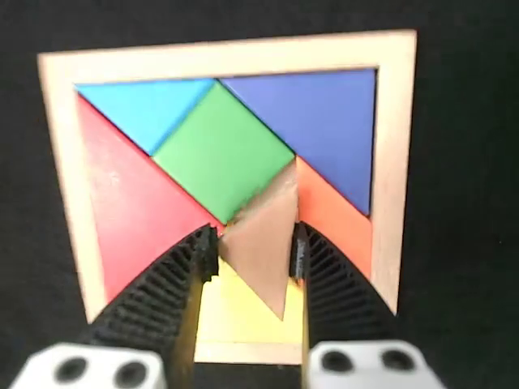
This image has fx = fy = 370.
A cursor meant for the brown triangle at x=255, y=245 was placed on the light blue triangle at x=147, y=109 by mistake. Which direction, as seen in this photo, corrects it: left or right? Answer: right
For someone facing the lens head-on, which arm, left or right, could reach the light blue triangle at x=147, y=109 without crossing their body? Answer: right
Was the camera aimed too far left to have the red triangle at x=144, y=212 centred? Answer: no
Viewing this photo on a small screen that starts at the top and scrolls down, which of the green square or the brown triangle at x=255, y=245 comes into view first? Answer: the green square
